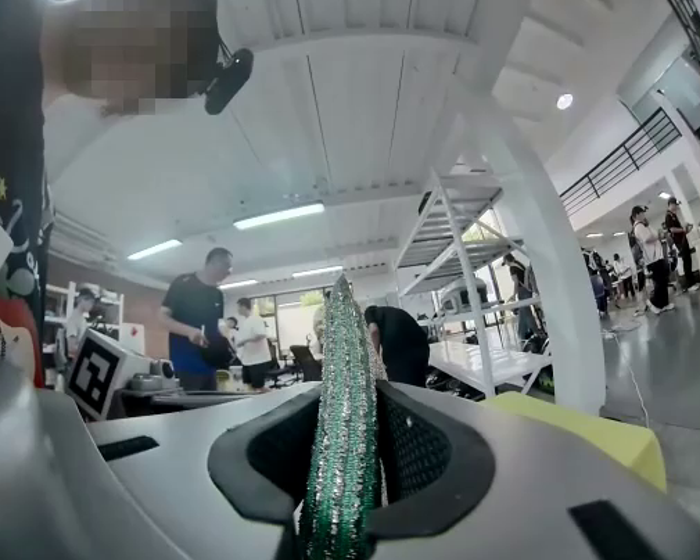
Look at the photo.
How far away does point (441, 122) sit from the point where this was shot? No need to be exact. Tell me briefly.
About 179 cm.
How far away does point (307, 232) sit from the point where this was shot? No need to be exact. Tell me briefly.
About 392 cm.
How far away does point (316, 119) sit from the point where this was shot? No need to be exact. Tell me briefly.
About 171 cm.
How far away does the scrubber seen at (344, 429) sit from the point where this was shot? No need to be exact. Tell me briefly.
About 7 cm.
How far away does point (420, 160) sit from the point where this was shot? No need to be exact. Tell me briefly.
About 239 cm.
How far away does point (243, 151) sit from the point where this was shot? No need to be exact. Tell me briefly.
About 190 cm.
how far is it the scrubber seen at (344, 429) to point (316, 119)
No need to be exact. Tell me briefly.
About 230 cm.
